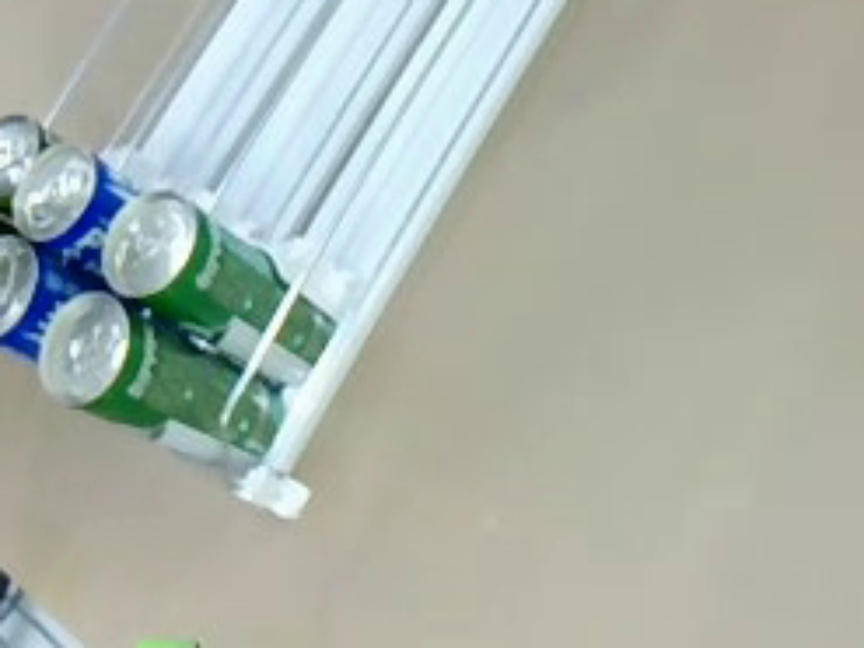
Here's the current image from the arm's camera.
(1) Check whether the width of the green can at (110,366) is under 7 cm. Return JSON.
Solution: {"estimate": true}
